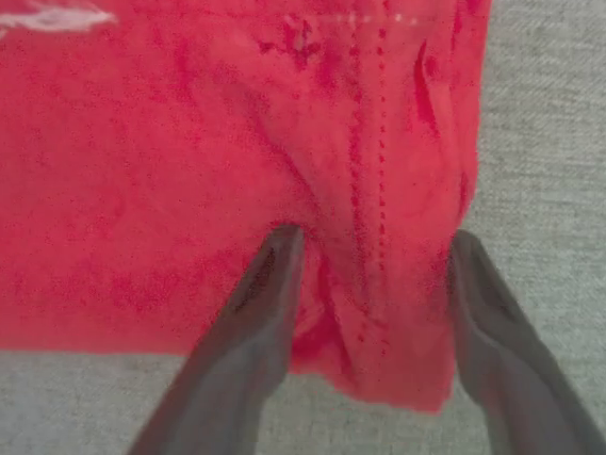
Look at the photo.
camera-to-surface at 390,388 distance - 11 cm.
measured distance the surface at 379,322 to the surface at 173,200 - 5 cm.
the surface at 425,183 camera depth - 10 cm.
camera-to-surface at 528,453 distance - 6 cm.
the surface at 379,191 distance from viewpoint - 10 cm.
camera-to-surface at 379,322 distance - 10 cm.
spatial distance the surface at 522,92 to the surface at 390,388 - 7 cm.
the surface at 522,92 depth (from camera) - 10 cm.
